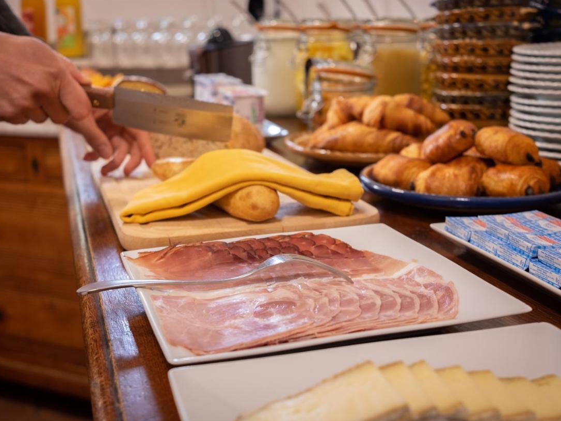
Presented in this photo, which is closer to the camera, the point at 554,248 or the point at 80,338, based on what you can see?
the point at 554,248

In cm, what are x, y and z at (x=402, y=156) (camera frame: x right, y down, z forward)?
(21, -9, 111)

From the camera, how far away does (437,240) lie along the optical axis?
90 centimetres

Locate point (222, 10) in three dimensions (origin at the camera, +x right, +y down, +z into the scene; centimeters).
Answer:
(-36, -123, 390)

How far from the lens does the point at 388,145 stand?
51.0 inches

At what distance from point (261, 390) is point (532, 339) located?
0.25 meters

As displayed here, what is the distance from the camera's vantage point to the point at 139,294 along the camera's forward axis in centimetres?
64

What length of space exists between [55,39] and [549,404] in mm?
4131

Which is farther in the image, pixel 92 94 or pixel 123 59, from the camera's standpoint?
pixel 123 59

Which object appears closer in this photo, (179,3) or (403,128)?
(403,128)

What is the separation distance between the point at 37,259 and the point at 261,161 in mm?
1943

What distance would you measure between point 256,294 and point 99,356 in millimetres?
166

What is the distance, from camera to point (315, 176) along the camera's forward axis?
974 mm

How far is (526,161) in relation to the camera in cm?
99

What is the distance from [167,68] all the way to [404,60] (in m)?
1.97

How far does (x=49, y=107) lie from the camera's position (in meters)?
1.09

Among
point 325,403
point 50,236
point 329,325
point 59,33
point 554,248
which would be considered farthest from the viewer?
point 59,33

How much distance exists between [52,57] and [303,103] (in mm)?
1148

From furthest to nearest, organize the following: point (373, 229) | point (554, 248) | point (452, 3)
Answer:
point (452, 3)
point (373, 229)
point (554, 248)

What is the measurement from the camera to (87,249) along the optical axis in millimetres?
886

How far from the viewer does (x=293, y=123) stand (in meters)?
2.10

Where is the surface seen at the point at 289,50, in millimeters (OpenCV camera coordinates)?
(32, -552, 2185)

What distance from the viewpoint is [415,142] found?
4.31ft
